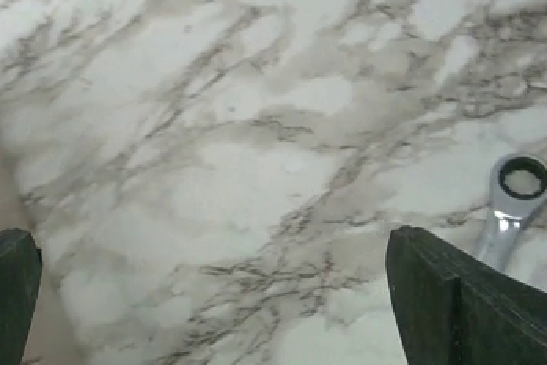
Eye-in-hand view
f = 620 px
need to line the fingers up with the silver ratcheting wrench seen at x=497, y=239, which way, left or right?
Right
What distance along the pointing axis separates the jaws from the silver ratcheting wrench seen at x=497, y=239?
9.7 cm
